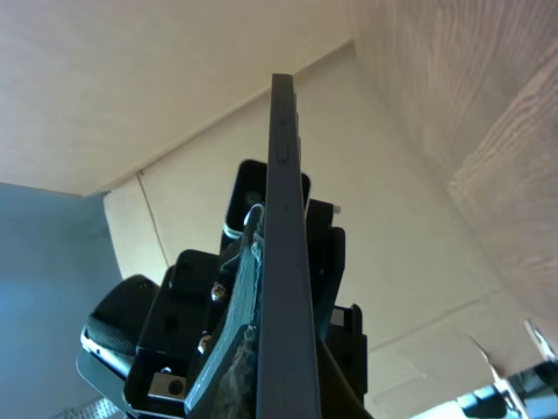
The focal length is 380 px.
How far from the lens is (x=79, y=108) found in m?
0.66

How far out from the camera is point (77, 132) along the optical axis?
28.13 inches

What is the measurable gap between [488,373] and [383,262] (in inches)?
11.25

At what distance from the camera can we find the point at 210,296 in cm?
16.6

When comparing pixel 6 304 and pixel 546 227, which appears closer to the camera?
pixel 546 227

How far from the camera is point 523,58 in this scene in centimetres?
28.3

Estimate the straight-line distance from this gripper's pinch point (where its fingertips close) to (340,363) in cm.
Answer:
9.5

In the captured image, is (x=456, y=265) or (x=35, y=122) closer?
(x=35, y=122)

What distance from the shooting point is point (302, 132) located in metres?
0.88

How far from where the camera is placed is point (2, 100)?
0.57m

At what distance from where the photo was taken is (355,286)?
0.81 meters

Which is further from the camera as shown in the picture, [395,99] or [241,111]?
[241,111]

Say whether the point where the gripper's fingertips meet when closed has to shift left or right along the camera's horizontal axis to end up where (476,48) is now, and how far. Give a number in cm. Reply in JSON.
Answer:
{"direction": "right", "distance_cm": 17.9}

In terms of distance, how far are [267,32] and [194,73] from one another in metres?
0.15

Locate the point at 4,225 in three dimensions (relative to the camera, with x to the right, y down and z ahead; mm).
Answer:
(-1436, 82, 2007)

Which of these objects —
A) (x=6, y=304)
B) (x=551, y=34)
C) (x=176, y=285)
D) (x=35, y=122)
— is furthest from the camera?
(x=6, y=304)

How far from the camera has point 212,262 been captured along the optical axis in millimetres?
178

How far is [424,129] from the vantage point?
655 mm

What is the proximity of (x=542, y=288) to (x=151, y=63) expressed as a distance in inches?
27.57

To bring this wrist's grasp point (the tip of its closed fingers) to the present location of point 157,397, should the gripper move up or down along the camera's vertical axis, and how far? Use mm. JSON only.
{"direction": "down", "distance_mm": 39}

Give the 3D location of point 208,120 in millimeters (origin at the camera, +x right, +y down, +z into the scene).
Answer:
(-162, -206, 879)

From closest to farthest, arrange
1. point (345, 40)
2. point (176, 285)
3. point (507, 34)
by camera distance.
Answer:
point (176, 285)
point (507, 34)
point (345, 40)

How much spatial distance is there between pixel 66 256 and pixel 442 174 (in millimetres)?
2177

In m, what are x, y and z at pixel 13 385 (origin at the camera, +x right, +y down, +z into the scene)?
(-1.280, 0.850, 1.852)

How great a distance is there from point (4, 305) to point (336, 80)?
1.99 m

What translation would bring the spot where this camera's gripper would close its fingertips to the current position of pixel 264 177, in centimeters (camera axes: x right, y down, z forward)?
(-1.1, -5.2, 11.3)

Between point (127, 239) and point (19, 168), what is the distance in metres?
0.32
